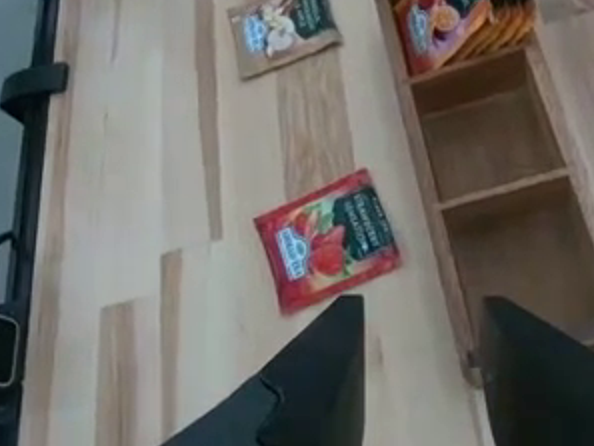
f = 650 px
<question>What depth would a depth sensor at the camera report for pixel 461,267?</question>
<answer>Around 339 mm.</answer>
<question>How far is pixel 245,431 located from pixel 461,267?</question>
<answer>290 mm or so.</answer>
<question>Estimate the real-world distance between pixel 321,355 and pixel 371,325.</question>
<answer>Just about 278 mm.</answer>
